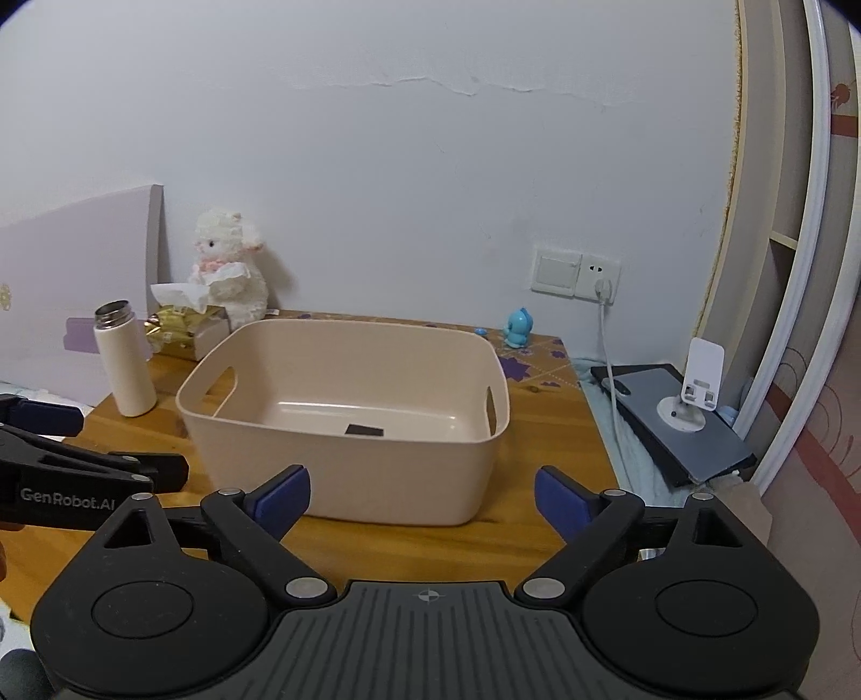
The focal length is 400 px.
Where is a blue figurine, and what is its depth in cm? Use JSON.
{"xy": [518, 327], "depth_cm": 69.8}
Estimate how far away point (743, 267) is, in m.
0.64
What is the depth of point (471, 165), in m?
0.64
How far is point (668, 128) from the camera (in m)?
0.55
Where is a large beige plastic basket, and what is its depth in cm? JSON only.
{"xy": [309, 380], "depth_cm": 50.2}
